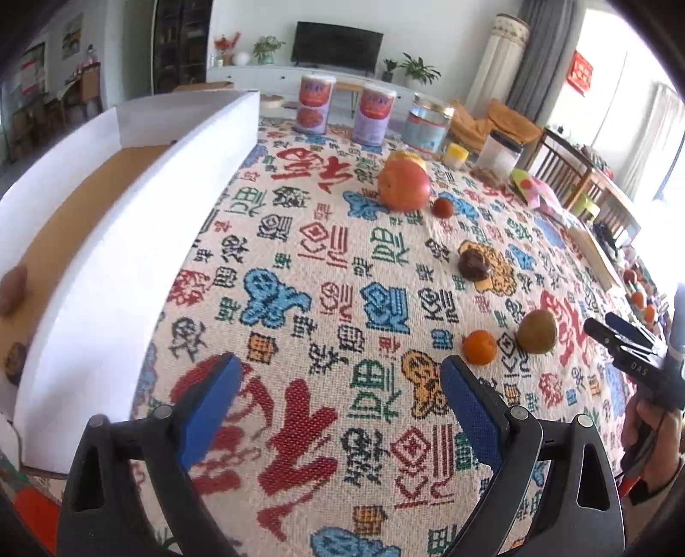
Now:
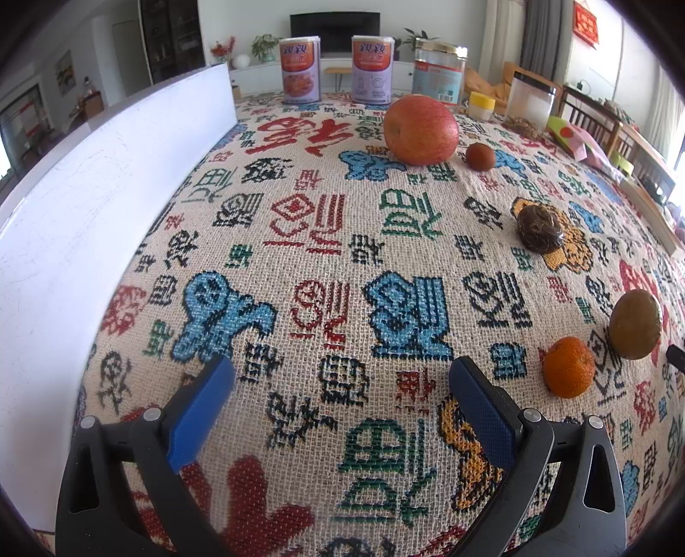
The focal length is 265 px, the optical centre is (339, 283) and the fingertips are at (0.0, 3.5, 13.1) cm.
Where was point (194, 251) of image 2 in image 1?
[246, 253]
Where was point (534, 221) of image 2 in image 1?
[470, 259]
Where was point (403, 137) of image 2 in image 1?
[391, 191]
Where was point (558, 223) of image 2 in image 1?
[489, 261]
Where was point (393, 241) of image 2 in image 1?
[378, 264]
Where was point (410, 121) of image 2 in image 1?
[398, 181]
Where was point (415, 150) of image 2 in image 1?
[398, 201]
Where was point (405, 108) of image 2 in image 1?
[397, 171]
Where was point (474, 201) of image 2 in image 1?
[432, 241]
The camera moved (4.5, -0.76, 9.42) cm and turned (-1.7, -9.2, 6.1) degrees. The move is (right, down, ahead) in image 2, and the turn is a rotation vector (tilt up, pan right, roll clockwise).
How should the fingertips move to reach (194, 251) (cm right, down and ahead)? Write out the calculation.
In image 1: (246, 253)
Lens distortion: too large to triangulate
Depth by eye: about 15.7 cm
Right of the camera: about -9.6 cm
Down from the camera: about -2.1 cm
Offset = (right, down, depth) - fingertips = (-9.6, -2.1, 15.7) - (0.0, 3.5, 13.1) = (-9.6, -5.6, 2.6) cm
Between the fingers? no
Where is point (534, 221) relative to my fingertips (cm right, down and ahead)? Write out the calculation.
In image 1: (470, 259)
Lens distortion: too large to triangulate
Depth by eye: about 14.8 cm
Right of the camera: about 14.0 cm
Down from the camera: about -4.5 cm
Offset = (right, down, depth) - fingertips = (14.0, -4.5, 14.8) - (0.0, 3.5, 13.1) = (14.0, -8.0, 1.7) cm
Between the fingers? no
